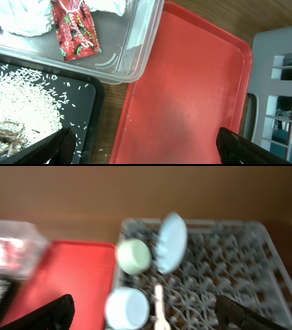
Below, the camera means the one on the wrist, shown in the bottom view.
Between the spot at pixel (161, 279) and the spot at pixel (130, 211), the one that lies farther from the camera is the spot at pixel (130, 211).
The utensil located at (159, 305) appears at a camera distance of 16.7 in.
From the camera, the spot at pixel (175, 196) is more distant than the plate located at (171, 240) by 4.5 in.
